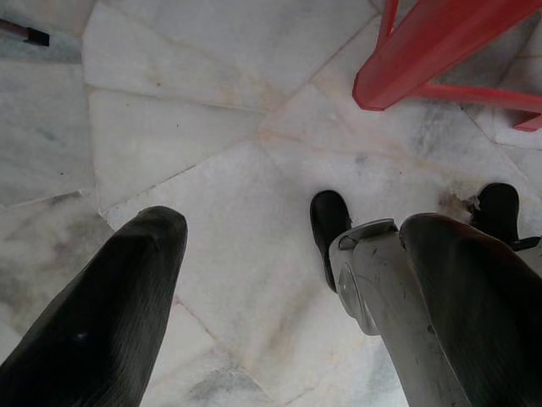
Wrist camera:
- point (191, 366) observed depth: 68.0 cm.
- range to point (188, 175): 64.6 cm.
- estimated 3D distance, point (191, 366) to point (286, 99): 54.6 cm.
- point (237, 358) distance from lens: 67.4 cm.
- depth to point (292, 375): 67.3 cm.
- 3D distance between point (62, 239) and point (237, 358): 41.3 cm.
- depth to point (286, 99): 62.8 cm.
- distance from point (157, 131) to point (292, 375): 53.4 cm.
